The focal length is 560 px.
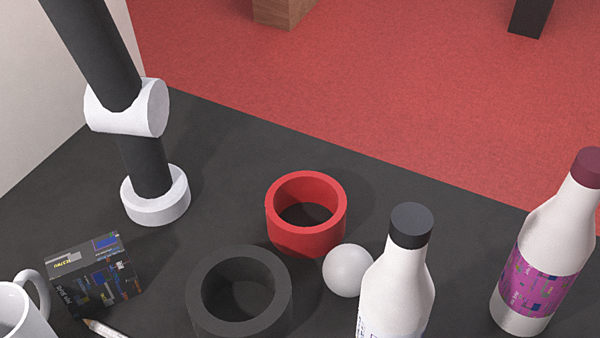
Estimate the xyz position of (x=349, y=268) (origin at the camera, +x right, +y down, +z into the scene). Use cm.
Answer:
(5.1, 10.2, 57.7)

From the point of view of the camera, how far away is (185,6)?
221.8 centimetres

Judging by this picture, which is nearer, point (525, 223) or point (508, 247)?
point (525, 223)

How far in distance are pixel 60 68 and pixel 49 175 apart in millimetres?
142

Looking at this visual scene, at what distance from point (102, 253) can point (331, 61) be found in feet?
4.92

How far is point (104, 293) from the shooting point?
1.943 ft

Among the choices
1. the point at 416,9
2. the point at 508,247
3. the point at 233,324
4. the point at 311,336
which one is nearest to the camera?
the point at 233,324

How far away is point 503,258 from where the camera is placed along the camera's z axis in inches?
25.38

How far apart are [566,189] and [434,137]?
1.25 metres

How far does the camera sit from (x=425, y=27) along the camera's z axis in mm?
2083

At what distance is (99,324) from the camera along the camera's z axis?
0.59 metres

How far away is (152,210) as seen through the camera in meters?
0.66

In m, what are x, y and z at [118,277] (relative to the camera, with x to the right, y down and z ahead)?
(-0.189, 0.113, 0.587)

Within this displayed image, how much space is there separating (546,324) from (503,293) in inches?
2.40

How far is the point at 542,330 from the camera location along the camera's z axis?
581 millimetres

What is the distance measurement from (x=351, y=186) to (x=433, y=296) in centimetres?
28.4

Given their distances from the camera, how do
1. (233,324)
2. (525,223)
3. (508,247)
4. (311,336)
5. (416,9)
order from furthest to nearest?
(416,9) → (508,247) → (311,336) → (233,324) → (525,223)

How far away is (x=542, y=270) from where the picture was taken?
0.50 m

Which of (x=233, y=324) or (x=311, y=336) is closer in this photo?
(x=233, y=324)

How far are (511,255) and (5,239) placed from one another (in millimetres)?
572

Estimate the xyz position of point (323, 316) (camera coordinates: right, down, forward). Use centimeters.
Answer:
(2.5, 15.6, 60.0)

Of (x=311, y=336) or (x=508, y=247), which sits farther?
(x=508, y=247)

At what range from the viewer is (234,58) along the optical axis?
6.492 ft
